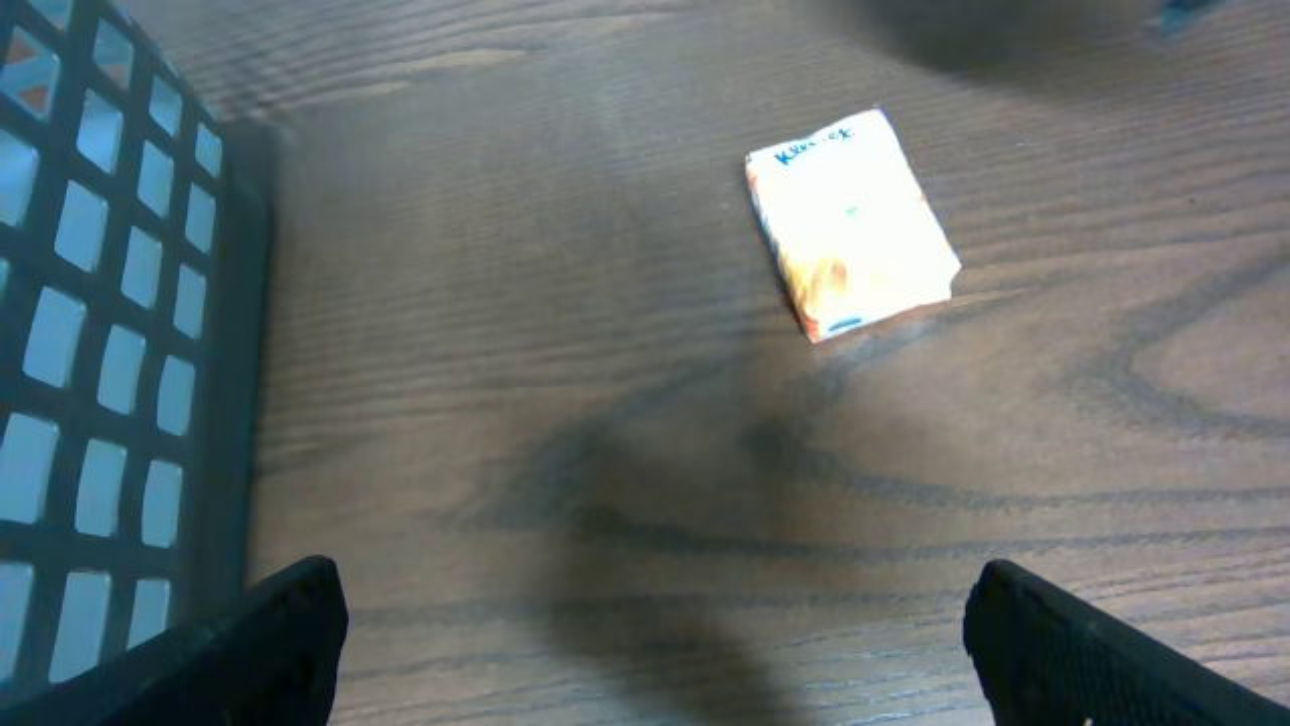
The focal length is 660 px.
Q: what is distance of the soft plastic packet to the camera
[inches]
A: 8.8 in
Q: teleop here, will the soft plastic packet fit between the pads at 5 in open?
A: yes
